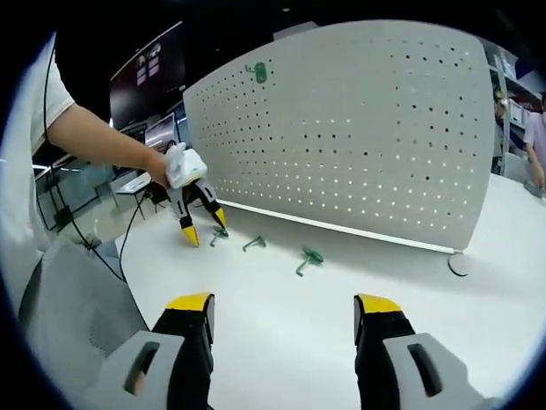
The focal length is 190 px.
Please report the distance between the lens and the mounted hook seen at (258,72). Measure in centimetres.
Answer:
29.2 cm.
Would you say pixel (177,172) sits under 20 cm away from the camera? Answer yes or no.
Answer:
No
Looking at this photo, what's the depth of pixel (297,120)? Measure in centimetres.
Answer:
Depth: 29.8 cm.
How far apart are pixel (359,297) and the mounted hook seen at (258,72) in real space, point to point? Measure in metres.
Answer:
Best guess: 0.378 m.
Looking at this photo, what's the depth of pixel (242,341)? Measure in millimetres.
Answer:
174 mm from the camera.
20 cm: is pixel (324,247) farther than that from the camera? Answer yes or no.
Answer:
Yes
